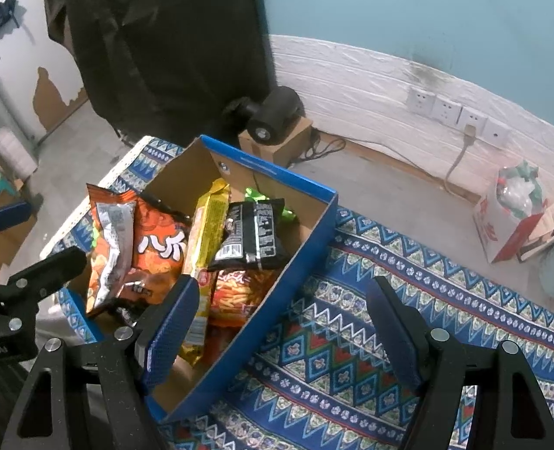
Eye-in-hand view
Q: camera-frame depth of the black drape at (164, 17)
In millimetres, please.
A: 462
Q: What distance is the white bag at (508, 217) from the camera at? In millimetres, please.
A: 498
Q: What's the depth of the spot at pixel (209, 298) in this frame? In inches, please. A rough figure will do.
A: 11
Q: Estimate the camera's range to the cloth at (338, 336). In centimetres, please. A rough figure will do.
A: 30
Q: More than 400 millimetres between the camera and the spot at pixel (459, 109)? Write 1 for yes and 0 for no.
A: 1
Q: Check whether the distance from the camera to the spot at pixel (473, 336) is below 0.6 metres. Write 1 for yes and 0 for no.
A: 1
